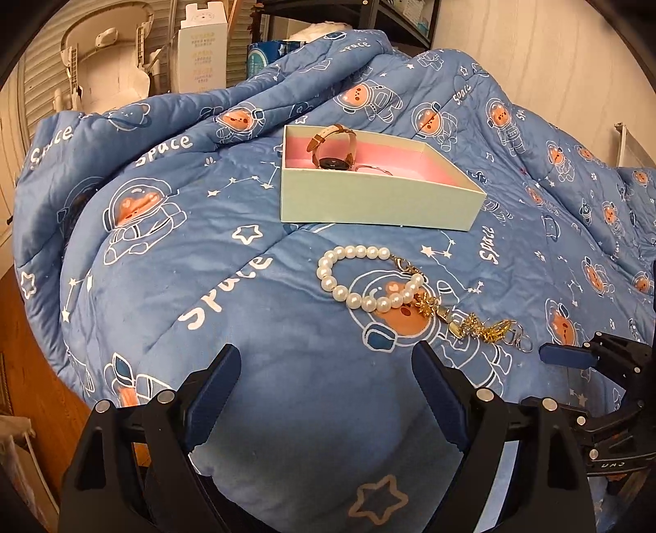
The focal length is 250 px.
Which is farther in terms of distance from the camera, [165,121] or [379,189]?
[165,121]

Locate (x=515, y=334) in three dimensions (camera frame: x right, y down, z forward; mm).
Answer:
(148, 46, 153)

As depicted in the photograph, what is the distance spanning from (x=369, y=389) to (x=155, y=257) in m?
0.159

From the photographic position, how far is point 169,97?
0.679 feet

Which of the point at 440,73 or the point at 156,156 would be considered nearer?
the point at 156,156

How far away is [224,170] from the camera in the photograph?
0.799ft

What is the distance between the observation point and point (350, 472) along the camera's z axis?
0.084 meters

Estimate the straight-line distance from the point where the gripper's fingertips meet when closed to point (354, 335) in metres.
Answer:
0.017

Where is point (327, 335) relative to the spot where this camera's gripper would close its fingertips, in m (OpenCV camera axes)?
(0.000, -0.003, 0.004)

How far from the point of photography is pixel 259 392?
0.342 ft

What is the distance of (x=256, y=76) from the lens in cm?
34.8

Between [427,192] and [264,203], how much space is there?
14.4 cm

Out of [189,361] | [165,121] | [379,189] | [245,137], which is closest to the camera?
[189,361]

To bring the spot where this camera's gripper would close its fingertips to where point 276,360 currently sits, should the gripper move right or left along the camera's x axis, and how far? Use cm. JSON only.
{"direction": "left", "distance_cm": 2.5}

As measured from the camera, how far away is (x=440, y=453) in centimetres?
9.0

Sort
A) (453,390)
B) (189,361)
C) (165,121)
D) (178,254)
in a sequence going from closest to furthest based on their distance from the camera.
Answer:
(453,390) → (189,361) → (178,254) → (165,121)

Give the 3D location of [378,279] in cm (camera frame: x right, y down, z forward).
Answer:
(3.5, 0.2, 17.1)

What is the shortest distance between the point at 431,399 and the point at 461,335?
0.257 ft

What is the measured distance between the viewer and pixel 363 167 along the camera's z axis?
309 mm

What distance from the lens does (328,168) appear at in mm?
275

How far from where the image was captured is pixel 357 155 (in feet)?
1.010

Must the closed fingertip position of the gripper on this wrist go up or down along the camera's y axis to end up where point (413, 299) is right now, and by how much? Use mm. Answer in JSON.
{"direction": "up", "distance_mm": 19}

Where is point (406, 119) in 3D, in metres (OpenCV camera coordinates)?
(0.139, -0.273, 0.362)

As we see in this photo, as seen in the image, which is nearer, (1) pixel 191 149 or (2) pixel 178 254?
(2) pixel 178 254

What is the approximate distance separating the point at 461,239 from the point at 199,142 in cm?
31.6

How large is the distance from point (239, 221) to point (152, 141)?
179mm

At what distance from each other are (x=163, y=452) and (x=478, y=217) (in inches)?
13.46
